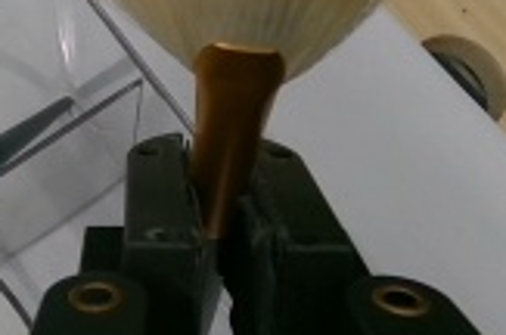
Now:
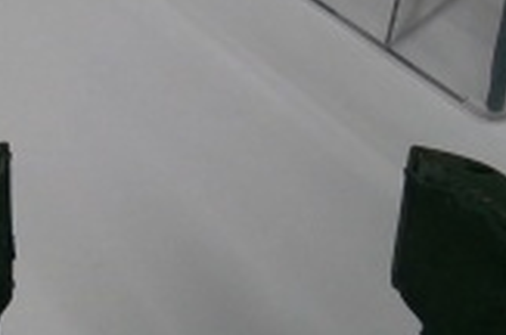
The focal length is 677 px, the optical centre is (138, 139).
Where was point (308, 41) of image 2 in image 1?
[5, 323]
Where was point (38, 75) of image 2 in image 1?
out of view
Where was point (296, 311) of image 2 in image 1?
out of view
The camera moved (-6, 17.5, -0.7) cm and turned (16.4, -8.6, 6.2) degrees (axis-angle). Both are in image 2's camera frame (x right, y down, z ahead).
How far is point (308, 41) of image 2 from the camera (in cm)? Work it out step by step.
Match in image 1: (5, 323)
Lens distortion: small
With the camera's turn undone = (5, 323) rotated by (-16.4, 8.6, -6.2) degrees = (132, 560)
Shift in y = 560 - 41 = 519 px
Pixels from centre = 560 - 139 = 421 px
Depth = (focal length * move down - pixels from centre * move ahead) / shift = (677 * 17.5 - 421 * (-0.7)) / 519 = (11847.5 - (-294.7)) / 519 = 12142.2 / 519 = 23.4 cm
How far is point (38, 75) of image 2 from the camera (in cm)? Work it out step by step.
Match in image 1: out of view, so can't triangulate
Depth: about 24.2 cm
